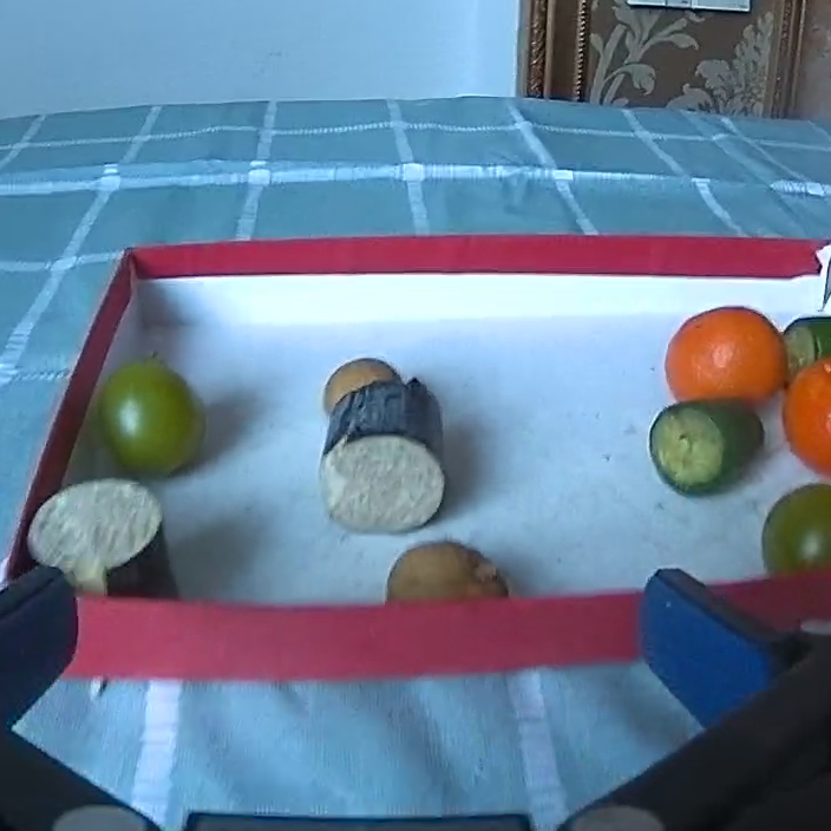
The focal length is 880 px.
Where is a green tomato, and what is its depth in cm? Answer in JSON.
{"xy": [151, 421], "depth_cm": 25.7}
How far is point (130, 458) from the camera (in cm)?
25.9
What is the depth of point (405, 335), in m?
0.342
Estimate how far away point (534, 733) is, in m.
0.194
